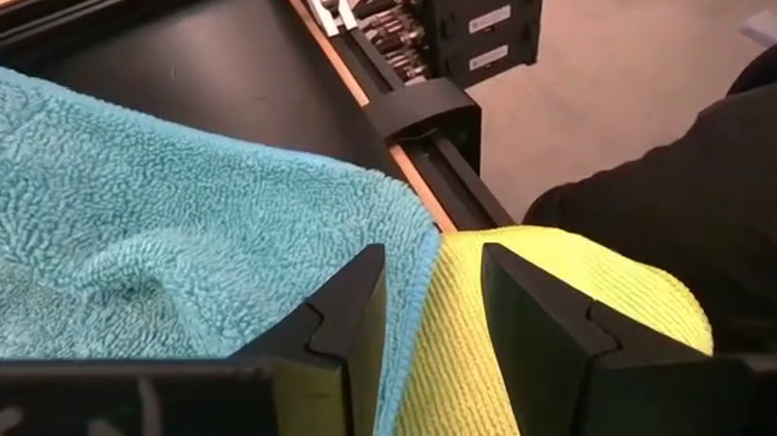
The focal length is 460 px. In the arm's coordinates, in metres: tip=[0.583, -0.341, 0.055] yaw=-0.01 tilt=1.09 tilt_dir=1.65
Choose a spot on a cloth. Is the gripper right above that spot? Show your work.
Cloth: at (456, 398)
Where the gripper would land: (447, 329)
Gap right in the picture ≈ 0.000 m
Gap up in the picture ≈ -0.018 m
Picture right, in the arm's axes = (cos(yaw), sin(yaw)) = (cos(-0.01), sin(-0.01)) = (1.000, -0.010)
Picture up, in the arm's axes = (-sin(yaw), cos(yaw)) = (0.010, 1.000)
Move = gap right * picture right + gap up * picture up = 0.000 * (1.000, -0.010) + (-0.018) * (0.010, 1.000) = (0.000, -0.018) m
New position = tip + move = (0.583, -0.341) + (0.000, -0.018) = (0.583, -0.359) m
Length of the move = sqrt(0.000^2 + (-0.018)^2) = 0.018 m
Lined up (within 0.02 m)? 0.018 < 0.02, so yes
